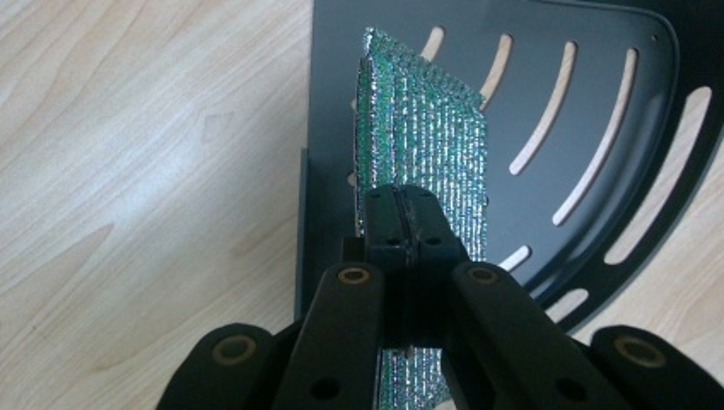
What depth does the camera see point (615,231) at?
Point (615,231) sits about 8.5 in away.
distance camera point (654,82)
Maybe 8.7 in.
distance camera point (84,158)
About 7.4 in.
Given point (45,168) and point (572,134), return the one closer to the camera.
That's point (45,168).
